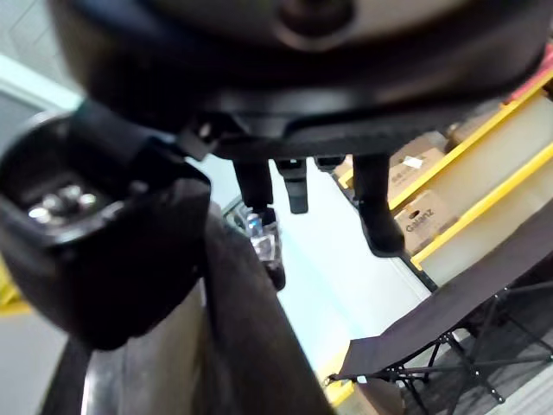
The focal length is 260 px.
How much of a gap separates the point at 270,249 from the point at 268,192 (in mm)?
32

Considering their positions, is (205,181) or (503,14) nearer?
(503,14)

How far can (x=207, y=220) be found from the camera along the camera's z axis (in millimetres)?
71

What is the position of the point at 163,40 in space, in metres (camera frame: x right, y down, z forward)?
(-0.020, -0.028, 0.043)

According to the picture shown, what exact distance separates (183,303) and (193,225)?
0.02 m

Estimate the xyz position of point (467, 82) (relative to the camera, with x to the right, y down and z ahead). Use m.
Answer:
(0.034, -0.024, 0.048)

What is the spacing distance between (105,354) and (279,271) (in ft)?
0.23

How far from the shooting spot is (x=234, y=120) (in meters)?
0.06

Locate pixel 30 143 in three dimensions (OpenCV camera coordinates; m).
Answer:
(-0.048, -0.013, 0.049)

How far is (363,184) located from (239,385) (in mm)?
103

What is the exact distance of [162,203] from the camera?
2.07 inches

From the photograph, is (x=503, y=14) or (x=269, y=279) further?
(x=269, y=279)

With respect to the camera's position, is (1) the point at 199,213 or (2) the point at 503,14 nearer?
(2) the point at 503,14

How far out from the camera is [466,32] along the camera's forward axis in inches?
1.68

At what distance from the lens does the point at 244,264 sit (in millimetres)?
71

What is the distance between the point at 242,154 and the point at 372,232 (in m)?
0.08

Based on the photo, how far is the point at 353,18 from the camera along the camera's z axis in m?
0.04

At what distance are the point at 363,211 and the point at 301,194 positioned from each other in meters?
0.04

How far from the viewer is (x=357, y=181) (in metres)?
0.13

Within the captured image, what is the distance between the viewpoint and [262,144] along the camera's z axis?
0.07 m

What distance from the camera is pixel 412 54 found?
0.04 metres
